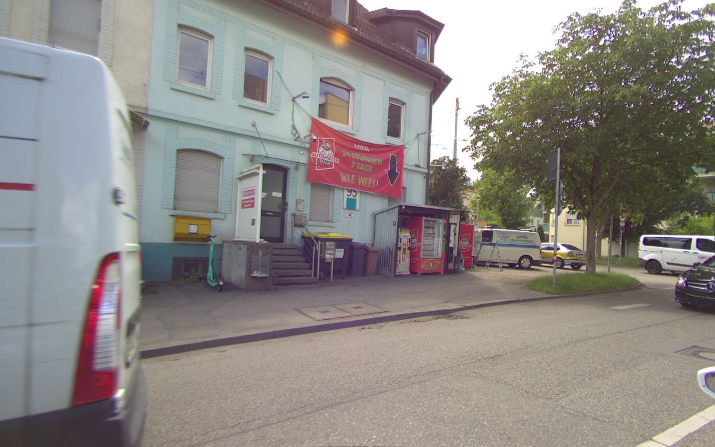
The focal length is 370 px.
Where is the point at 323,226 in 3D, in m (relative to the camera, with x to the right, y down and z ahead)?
(-1.19, 0.00, 11.96)

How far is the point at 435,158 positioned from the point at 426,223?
1018cm

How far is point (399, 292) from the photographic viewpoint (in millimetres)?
9145

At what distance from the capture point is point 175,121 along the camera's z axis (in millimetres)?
1823

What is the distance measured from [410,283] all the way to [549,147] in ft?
21.8

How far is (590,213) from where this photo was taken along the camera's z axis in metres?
13.8

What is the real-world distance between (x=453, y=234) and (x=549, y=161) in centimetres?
469

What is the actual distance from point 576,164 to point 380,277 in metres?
9.19

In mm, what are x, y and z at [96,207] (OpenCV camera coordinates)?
(-1156, -79, 1607)

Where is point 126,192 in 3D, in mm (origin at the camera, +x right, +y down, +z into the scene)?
(-1075, -152, 1688)

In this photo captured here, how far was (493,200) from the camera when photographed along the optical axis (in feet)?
123

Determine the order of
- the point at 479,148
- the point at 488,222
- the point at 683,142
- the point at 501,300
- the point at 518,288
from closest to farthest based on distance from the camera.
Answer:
the point at 501,300 → the point at 518,288 → the point at 683,142 → the point at 479,148 → the point at 488,222

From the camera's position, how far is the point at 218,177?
6.13 feet

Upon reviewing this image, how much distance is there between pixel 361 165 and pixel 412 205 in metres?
2.17

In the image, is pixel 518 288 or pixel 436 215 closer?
pixel 518 288

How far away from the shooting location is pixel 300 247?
449 inches

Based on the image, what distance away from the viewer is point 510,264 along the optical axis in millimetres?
20534

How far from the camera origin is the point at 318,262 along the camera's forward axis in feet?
34.5

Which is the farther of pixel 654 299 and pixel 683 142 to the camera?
pixel 683 142

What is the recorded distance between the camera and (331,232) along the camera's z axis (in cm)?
1078

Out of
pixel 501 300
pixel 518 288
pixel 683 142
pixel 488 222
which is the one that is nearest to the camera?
pixel 501 300

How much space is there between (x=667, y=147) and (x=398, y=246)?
9.05 metres

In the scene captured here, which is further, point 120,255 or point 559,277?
point 559,277
